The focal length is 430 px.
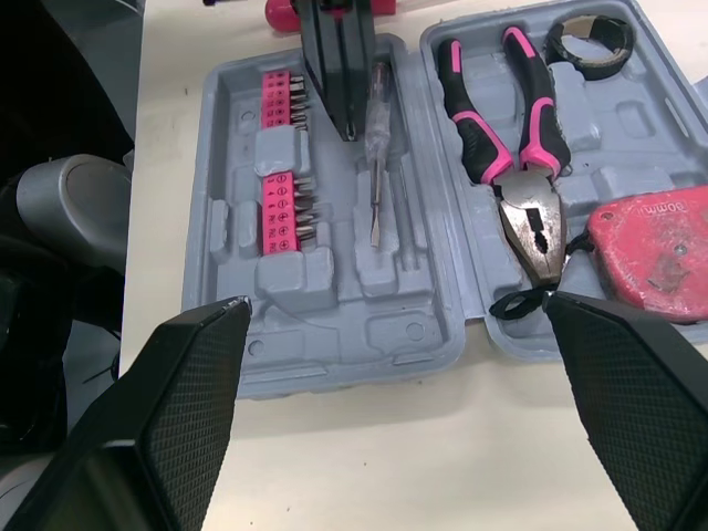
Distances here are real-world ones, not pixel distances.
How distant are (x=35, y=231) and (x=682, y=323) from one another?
0.37 meters

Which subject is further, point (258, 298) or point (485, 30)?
point (485, 30)

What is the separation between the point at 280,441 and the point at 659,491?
14.1 cm

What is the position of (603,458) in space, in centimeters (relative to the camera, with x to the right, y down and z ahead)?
(4.6, 3.4, 8.0)

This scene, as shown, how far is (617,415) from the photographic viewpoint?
0.07 meters

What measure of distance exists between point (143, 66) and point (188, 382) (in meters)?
0.31

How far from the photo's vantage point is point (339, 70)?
0.19 metres

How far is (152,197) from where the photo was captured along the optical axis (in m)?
0.24

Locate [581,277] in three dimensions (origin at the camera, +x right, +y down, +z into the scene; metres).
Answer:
(0.095, 0.003, 0.184)

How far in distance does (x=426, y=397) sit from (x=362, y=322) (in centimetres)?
4.1

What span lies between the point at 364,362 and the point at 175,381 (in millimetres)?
115

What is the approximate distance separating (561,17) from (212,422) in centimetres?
27.8

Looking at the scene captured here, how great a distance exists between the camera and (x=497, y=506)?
0.16m

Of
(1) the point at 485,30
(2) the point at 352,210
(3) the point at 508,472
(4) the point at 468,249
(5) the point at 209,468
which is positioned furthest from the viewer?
(1) the point at 485,30

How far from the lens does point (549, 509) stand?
0.16 meters

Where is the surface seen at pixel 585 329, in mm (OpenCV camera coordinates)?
(45, 11, 85)

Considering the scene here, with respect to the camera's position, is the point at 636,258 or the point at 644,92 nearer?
the point at 636,258

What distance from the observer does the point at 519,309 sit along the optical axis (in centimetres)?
17.6

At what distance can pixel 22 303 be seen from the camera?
25.4cm

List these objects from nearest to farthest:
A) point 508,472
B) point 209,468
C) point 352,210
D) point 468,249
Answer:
1. point 209,468
2. point 508,472
3. point 468,249
4. point 352,210

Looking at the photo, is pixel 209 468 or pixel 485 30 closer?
pixel 209 468

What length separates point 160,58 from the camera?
30.0cm

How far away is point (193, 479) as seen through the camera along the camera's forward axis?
0.223 feet
